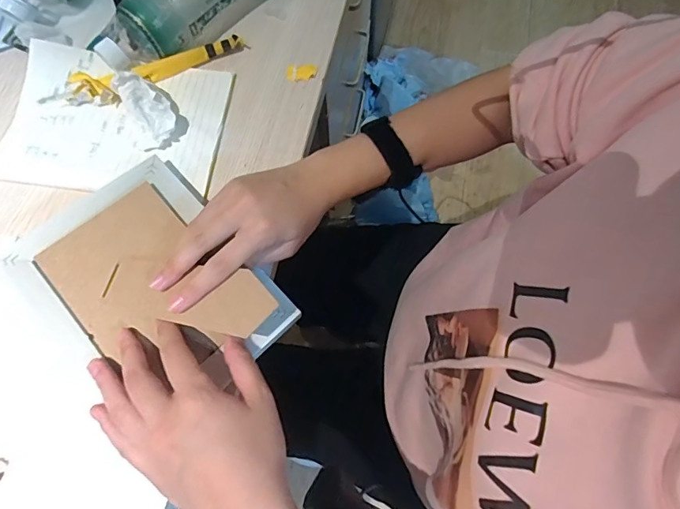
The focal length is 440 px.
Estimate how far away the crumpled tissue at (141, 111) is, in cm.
41.5
